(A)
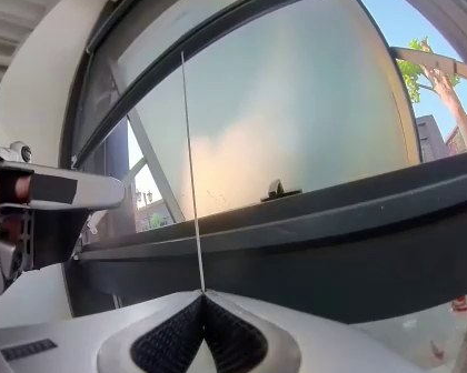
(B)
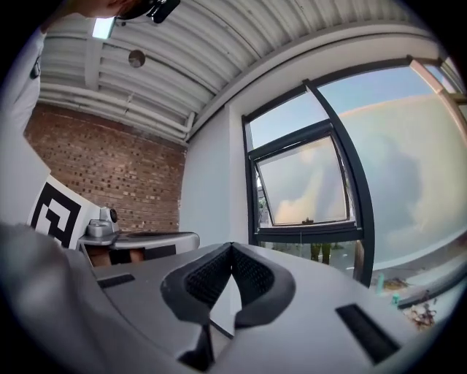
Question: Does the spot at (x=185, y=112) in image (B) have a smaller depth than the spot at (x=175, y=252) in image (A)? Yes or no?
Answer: no

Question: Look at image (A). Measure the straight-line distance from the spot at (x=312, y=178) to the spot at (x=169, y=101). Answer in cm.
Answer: 50.1 cm

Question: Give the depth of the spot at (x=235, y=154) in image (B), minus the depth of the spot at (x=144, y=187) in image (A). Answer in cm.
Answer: 52.3 cm

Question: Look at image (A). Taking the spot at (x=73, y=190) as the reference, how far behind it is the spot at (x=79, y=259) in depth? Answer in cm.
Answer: 18.4 cm

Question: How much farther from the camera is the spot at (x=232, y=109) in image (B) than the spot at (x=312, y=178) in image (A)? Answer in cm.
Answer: 79.0 cm

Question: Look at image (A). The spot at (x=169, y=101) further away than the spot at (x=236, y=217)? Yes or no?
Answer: yes

